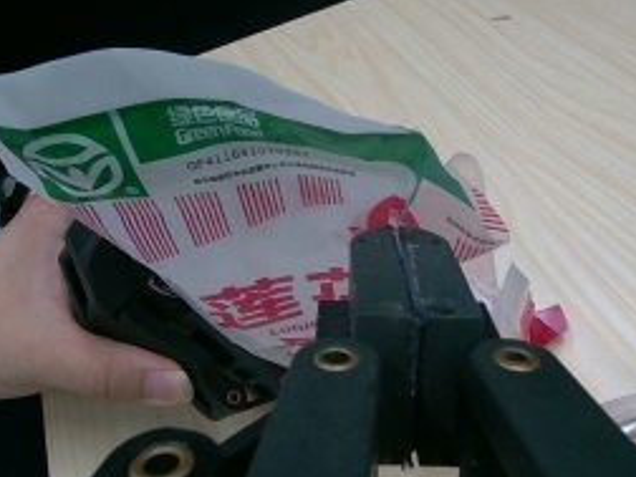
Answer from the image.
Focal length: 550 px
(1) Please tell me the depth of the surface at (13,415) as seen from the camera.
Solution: 0.351 m.
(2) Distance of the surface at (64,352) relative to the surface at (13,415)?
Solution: Roughly 0.199 m.
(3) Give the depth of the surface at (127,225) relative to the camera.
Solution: Approximately 0.142 m.
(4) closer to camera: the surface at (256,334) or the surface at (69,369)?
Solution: The nearer one is the surface at (256,334).
